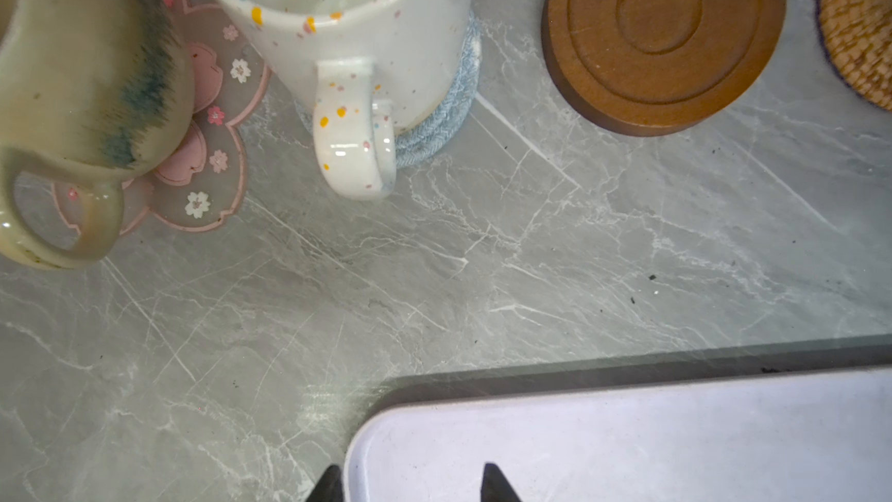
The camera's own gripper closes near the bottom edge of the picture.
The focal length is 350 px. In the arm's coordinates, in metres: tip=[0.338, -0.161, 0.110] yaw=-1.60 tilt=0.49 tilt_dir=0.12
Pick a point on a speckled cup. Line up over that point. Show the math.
Speckled cup: pixel (358, 37)
Where the gripper would land: (422, 390)
Error right in the picture ≈ -0.013 m
Error up in the picture ≈ 0.116 m
Picture right, in the arm's axes = (cos(yaw), sin(yaw)) = (cos(-1.60), sin(-1.60)) = (-0.029, -1.000)
Picture up, in the arm's axes = (-sin(yaw), cos(yaw)) = (1.000, -0.029)
Move = error right × picture right + error up × picture up = -0.013 × (-0.029, -1.000) + 0.116 × (1.000, -0.029) = (0.116, 0.010) m
New position = tip + move = (0.338, -0.161) + (0.116, 0.010) = (0.454, -0.151) m
Length of the move = √(0.116² + 0.010²) = 0.116 m
Lined up already (within 0.02 m)? 0.116 ≥ 0.02, so no
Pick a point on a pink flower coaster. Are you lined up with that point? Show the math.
Pink flower coaster: pixel (203, 166)
Where the gripper would land: (422, 390)
Error right in the picture ≈ -0.125 m
Error up in the picture ≈ 0.118 m
Picture right, in the arm's axes = (cos(yaw), sin(yaw)) = (cos(-1.60), sin(-1.60)) = (-0.029, -1.000)
Picture up, in the arm's axes = (-sin(yaw), cos(yaw)) = (1.000, -0.029)
Move = error right × picture right + error up × picture up = -0.125 × (-0.029, -1.000) + 0.118 × (1.000, -0.029) = (0.122, 0.122) m
New position = tip + move = (0.338, -0.161) + (0.122, 0.122) = (0.460, -0.039) m
Length of the move = √(0.122² + 0.122²) = 0.173 m
Lined up (within 0.02 m)? 0.173 ≥ 0.02, so no
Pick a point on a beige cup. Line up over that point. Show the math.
Beige cup: pixel (52, 76)
Where the gripper would land: (422, 390)
Error right in the picture ≈ -0.124 m
Error up in the picture ≈ 0.120 m
Picture right, in the arm's axes = (cos(yaw), sin(yaw)) = (cos(-1.60), sin(-1.60)) = (-0.029, -1.000)
Picture up, in the arm's axes = (-sin(yaw), cos(yaw)) = (1.000, -0.029)
Move = error right × picture right + error up × picture up = -0.124 × (-0.029, -1.000) + 0.120 × (1.000, -0.029) = (0.124, 0.121) m
New position = tip + move = (0.338, -0.161) + (0.124, 0.121) = (0.462, -0.040) m
Length of the move = √(0.124² + 0.121²) = 0.173 m
Lined up already (within 0.02 m)? 0.173 ≥ 0.02, so no
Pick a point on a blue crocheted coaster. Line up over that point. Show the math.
Blue crocheted coaster: pixel (438, 128)
Where the gripper would land: (422, 390)
Error right in the picture ≈ 0.009 m
Error up in the picture ≈ 0.131 m
Picture right, in the arm's axes = (cos(yaw), sin(yaw)) = (cos(-1.60), sin(-1.60)) = (-0.029, -1.000)
Picture up, in the arm's axes = (-sin(yaw), cos(yaw)) = (1.000, -0.029)
Move = error right × picture right + error up × picture up = 0.009 × (-0.029, -1.000) + 0.131 × (1.000, -0.029) = (0.131, -0.013) m
New position = tip + move = (0.338, -0.161) + (0.131, -0.013) = (0.469, -0.174) m
Length of the move = √(0.131² + (-0.013)²) = 0.132 m
Lined up already (within 0.02 m)? 0.132 ≥ 0.02, so no
